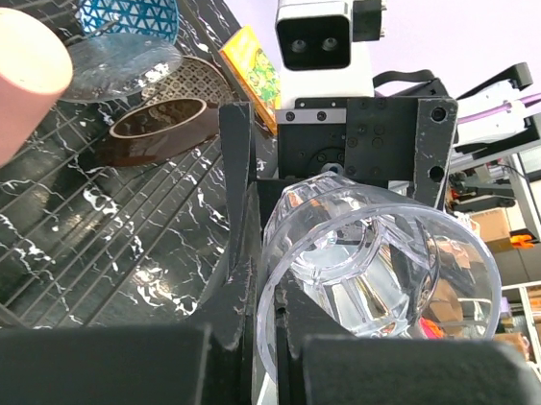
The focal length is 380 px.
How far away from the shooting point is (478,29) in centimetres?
74.9

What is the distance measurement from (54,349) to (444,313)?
137mm

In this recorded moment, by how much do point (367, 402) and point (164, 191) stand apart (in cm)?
50.5

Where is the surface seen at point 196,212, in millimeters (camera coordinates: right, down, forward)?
(-109, 15, 553)

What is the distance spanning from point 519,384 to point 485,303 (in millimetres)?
105

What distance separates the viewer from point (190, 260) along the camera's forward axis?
1.693 feet

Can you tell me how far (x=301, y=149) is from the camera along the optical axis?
25.0 cm

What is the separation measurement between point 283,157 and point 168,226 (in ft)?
0.971

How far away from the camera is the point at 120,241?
43.9 cm

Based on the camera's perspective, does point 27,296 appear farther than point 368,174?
Yes

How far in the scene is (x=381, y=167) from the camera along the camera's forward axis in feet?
0.750

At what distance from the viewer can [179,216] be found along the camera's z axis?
523 millimetres

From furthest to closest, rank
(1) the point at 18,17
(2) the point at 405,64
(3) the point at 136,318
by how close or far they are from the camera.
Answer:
(2) the point at 405,64
(3) the point at 136,318
(1) the point at 18,17

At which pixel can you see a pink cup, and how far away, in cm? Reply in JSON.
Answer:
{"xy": [8, 85], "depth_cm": 24.4}

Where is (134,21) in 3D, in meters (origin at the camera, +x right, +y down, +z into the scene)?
(-0.174, -0.230, 0.483)

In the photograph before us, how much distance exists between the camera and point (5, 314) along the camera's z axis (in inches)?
12.88

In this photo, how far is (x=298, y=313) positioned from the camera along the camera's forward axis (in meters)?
0.090

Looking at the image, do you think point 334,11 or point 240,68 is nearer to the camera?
point 334,11
